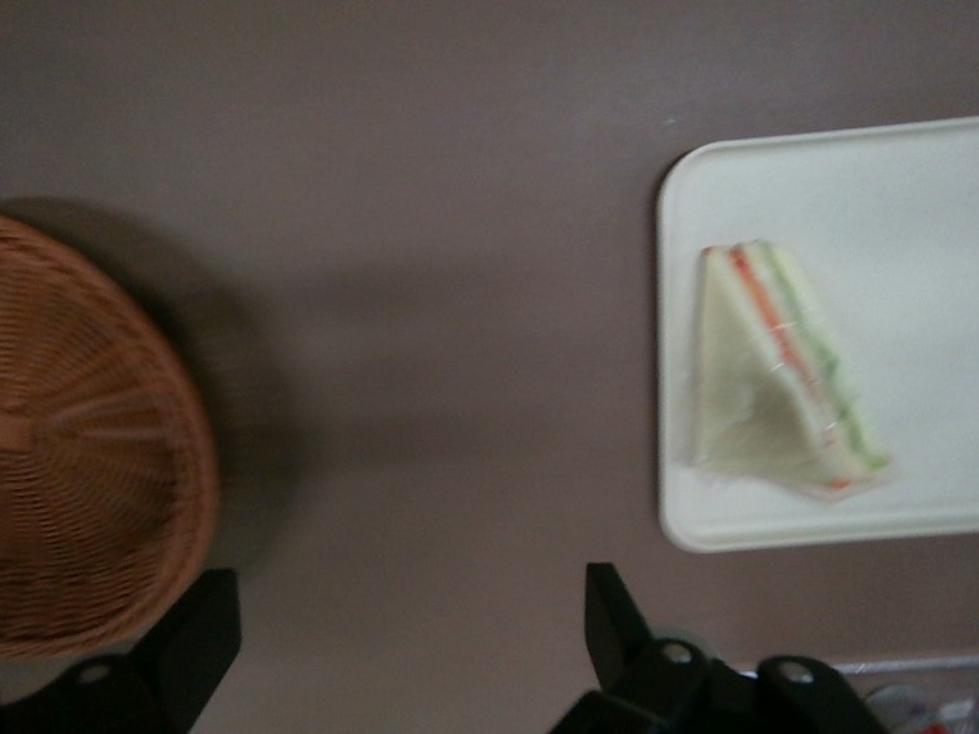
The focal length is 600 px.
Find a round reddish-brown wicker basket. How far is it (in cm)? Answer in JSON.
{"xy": [77, 459], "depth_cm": 38.6}
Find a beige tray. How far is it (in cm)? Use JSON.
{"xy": [920, 214], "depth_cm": 34.7}
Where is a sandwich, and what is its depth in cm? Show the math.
Position in the image: (780, 383)
Edge pixels: (790, 489), (793, 261)
Span in pixels = √((793 − 790)² + (489 − 261)²) = 228 px
True span ≈ 15.3 cm
Distance from the camera = focal length × true span / span in pixels = 600 × 15.3 / 228 = 40.3 cm
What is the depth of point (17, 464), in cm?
38.7
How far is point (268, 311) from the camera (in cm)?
37.0
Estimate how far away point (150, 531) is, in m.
0.397
